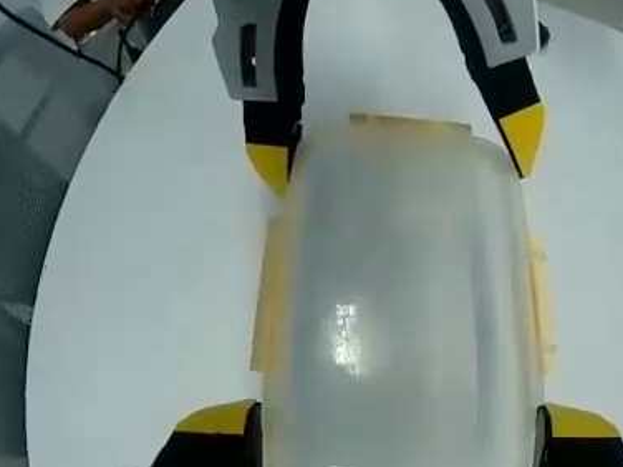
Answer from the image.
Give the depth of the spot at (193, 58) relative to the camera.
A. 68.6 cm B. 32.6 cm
B.
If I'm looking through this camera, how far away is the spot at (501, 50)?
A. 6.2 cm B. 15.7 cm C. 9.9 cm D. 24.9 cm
C.
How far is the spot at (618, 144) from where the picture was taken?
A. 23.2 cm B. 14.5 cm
A.
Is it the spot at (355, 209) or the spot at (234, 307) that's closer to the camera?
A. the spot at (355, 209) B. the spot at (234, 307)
A.
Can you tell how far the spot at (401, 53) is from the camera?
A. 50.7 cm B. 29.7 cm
B.
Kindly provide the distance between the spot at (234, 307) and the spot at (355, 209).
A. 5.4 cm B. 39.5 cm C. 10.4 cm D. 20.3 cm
C.
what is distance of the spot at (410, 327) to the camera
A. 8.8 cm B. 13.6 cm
B.
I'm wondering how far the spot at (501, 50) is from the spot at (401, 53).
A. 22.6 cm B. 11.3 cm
A.
